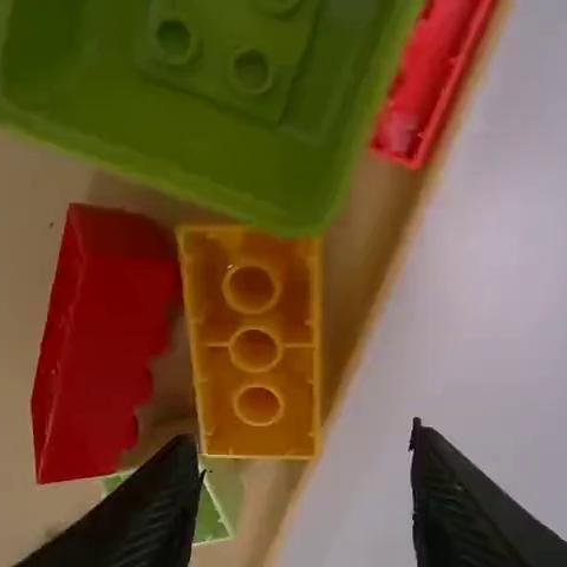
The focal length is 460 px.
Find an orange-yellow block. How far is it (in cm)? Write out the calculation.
Pixel: (255, 408)
Opposite edges: (190, 343), (322, 341)
Span in the image = sqrt((322 - 190)**2 + (343 - 341)**2) = 132 px
Physical span ~ 3.2 cm
Depth = focal length * physical span / span in the image = 460 * 3.2 / 132 = 11.2 cm
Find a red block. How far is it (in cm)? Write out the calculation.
Pixel: (98, 343)
Opposite edges: (78, 479), (132, 214)
Span in the image = sqrt((132 - 78)**2 + (479 - 214)**2) = 270 px
Physical span ~ 7.0 cm
Depth = focal length * physical span / span in the image = 460 * 7.0 / 270 = 11.9 cm
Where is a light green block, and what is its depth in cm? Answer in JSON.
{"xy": [220, 502], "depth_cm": 13.1}
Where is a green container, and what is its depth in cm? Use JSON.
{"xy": [188, 131], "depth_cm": 8.6}
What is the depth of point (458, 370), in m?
0.14
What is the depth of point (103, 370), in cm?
11.2
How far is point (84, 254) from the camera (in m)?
0.10
